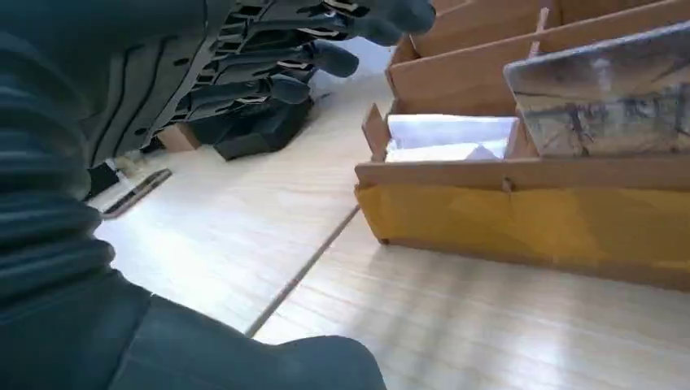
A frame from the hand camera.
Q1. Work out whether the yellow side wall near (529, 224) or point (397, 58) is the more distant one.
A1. point (397, 58)

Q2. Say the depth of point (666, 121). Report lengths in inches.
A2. 4.6 inches

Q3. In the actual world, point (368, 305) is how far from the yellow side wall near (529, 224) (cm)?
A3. 10.5 centimeters

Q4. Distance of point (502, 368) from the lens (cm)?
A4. 15.6 centimeters

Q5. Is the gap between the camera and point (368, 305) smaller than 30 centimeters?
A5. yes

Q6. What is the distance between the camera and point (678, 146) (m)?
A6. 0.123 meters

